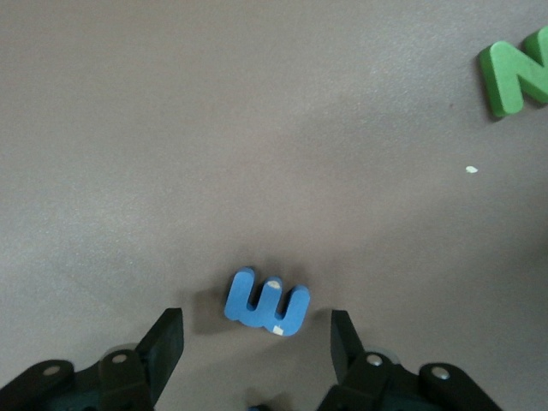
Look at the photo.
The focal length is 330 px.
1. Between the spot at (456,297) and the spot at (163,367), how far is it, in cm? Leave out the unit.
13.5
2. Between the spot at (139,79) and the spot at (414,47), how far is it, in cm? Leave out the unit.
12.6
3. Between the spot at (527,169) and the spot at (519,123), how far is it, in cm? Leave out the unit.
2.1
